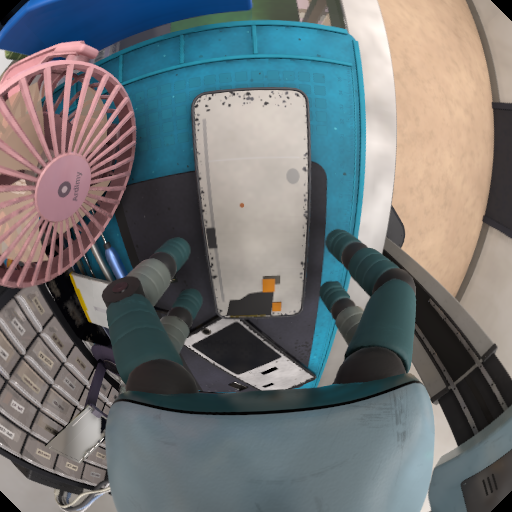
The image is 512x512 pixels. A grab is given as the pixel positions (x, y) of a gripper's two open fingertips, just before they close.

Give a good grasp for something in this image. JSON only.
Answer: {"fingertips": [[186, 220], [323, 213]]}

